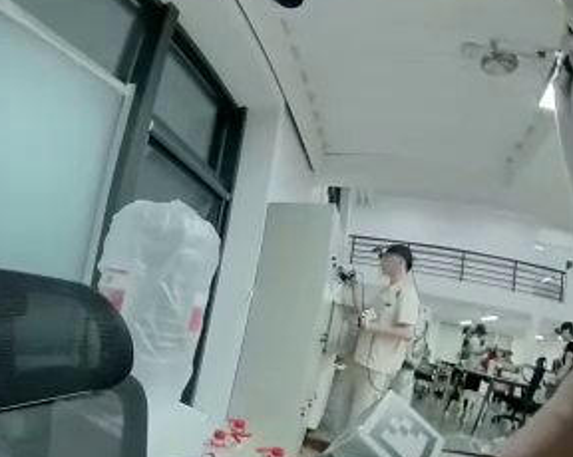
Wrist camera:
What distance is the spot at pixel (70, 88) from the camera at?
0.96 m
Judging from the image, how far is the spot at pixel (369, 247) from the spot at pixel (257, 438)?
7.20 m
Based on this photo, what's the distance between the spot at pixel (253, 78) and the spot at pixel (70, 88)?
1.23 m
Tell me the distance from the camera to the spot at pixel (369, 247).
8.26 m
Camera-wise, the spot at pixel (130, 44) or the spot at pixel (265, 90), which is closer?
the spot at pixel (130, 44)
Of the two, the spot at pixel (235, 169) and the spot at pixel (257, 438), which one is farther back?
the spot at pixel (235, 169)
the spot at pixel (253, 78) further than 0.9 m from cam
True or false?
true
